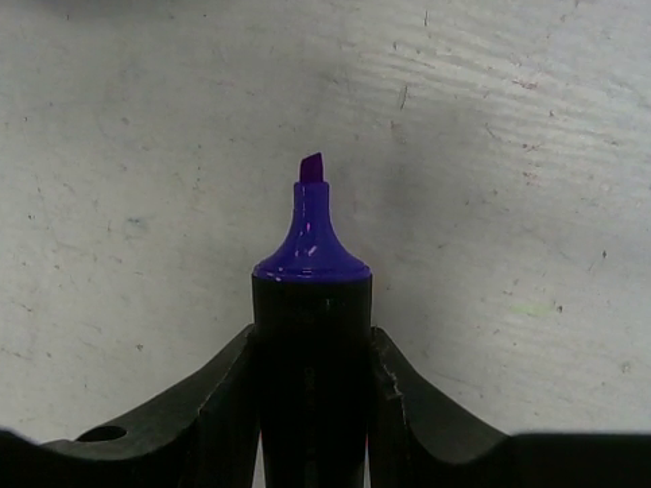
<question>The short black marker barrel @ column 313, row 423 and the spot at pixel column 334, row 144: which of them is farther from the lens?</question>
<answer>The spot at pixel column 334, row 144, by depth.</answer>
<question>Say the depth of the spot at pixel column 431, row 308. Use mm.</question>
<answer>It's about 144 millimeters away.</answer>
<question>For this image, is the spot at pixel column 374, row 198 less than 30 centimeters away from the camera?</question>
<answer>Yes.</answer>
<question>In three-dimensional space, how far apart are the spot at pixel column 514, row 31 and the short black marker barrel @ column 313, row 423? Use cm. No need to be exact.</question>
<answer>Close to 10 centimeters.</answer>
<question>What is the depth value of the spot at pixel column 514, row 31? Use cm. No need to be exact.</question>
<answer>Maybe 13 centimeters.</answer>
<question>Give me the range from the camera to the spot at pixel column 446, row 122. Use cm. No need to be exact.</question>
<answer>Close to 13 centimeters.</answer>
